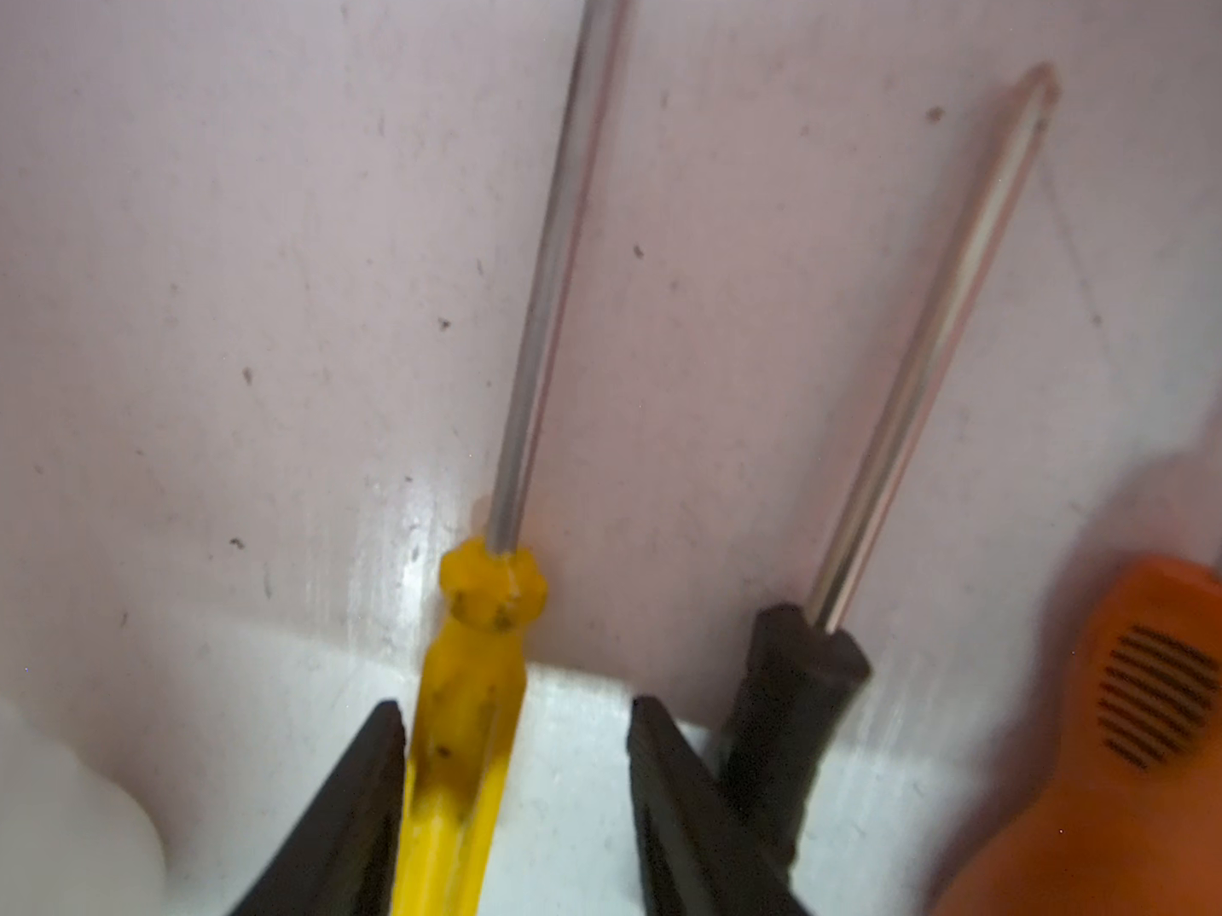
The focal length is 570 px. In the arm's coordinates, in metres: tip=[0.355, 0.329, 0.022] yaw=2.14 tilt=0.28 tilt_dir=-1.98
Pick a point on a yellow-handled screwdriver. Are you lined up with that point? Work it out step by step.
Yellow-handled screwdriver: pixel (473, 679)
Spot straight below the gripper: (540, 701)
Offset right in the image ≈ -0.009 m
Offset up in the image ≈ 0.013 m
Image right, in the arm's axes = (cos(yaw), sin(yaw)) = (cos(2.14), sin(2.14)) = (-0.539, 0.842)
Image up, in the arm's axes = (-sin(yaw), cos(yaw)) = (-0.842, -0.539)
Move = offset right × image right + offset up × image up = -0.009 × (-0.539, 0.842) + 0.013 × (-0.842, -0.539) = (-0.006, -0.015) m
Goal = tip + move = (0.355, 0.329) + (-0.006, -0.015) = (0.349, 0.314) m
Length of the move = √((-0.006)² + (-0.015)²) = 0.016 m
Lined up (within 0.02 m)? 0.016 < 0.02, so yes
